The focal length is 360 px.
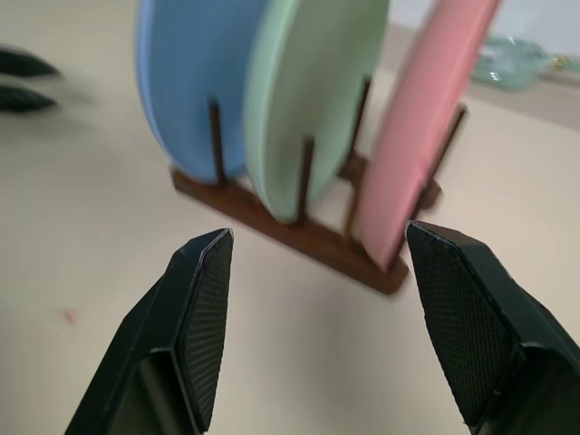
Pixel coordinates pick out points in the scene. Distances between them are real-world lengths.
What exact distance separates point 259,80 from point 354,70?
14.1 centimetres

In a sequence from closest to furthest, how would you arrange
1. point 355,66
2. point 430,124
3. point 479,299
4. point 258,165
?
point 479,299
point 430,124
point 258,165
point 355,66

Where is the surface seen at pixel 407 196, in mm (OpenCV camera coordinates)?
(51, -9, 150)

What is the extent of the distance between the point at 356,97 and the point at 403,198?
6.88 inches

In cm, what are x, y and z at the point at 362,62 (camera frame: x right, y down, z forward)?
(6.0, -12.2, 28.0)

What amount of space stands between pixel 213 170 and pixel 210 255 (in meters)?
0.210

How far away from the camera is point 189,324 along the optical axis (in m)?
0.064

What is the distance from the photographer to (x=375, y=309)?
0.816 feet

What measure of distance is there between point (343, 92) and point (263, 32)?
0.135m

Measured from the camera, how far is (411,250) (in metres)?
0.101

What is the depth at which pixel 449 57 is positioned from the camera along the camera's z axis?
4.98 inches

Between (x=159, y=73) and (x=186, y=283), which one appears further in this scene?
(x=159, y=73)

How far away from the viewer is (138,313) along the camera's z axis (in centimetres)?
6.5

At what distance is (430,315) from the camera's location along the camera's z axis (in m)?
0.088

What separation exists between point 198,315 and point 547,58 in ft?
2.047

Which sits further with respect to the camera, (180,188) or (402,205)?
(180,188)

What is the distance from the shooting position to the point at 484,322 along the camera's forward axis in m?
0.064

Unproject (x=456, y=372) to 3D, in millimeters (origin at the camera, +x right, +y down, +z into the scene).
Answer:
(36, 33, 74)

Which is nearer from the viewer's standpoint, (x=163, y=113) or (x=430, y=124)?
(x=430, y=124)

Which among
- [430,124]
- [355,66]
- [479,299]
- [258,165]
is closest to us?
[479,299]

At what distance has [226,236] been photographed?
93 mm

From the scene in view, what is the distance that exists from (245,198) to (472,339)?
23.4 centimetres

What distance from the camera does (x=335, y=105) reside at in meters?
0.277
